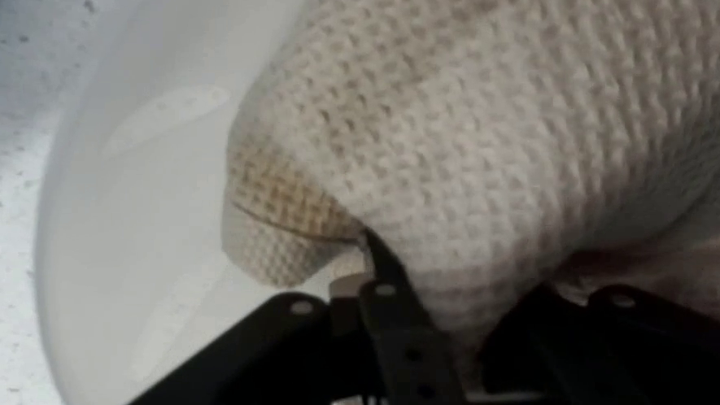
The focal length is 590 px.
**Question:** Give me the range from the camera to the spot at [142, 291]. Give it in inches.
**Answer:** 8.2 in

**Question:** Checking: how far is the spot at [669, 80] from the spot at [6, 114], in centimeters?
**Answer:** 17.1 cm

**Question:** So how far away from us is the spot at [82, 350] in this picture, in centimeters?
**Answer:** 22.1 cm

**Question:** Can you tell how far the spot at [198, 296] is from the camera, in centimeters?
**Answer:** 21.1 cm

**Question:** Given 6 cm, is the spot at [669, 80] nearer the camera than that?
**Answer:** No

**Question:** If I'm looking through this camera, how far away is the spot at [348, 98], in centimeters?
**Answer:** 12.3 cm

